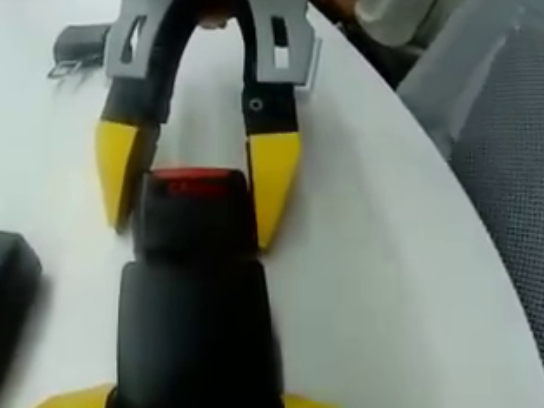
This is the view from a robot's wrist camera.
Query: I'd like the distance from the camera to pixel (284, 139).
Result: 15.5 cm
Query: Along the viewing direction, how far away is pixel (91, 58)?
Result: 26.7 cm
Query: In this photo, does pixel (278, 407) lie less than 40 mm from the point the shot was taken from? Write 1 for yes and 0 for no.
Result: 0
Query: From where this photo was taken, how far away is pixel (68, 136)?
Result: 20.1 cm
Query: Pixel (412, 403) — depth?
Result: 13.4 cm
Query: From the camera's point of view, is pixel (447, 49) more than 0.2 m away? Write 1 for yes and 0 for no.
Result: 1
